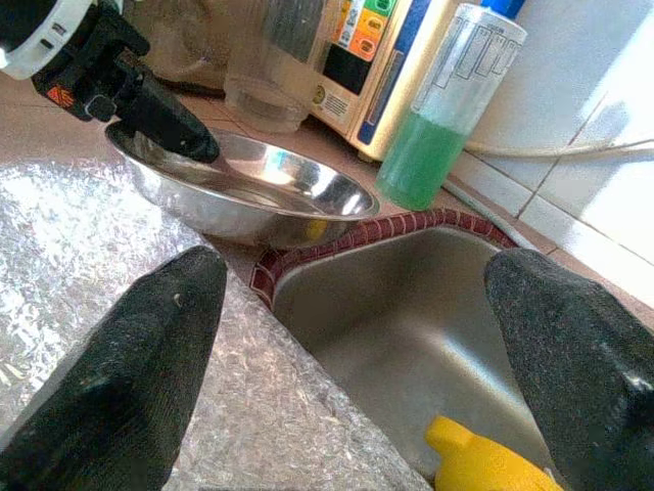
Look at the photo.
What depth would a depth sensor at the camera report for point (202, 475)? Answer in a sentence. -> I'd say 4.5 inches.
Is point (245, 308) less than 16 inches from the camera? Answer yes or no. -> Yes.
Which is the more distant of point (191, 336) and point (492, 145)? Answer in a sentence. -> It would be point (492, 145).
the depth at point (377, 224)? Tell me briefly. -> Close to 13.0 inches.
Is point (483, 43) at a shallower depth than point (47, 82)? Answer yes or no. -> No.
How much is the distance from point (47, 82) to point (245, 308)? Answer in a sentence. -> I get 6.3 inches.
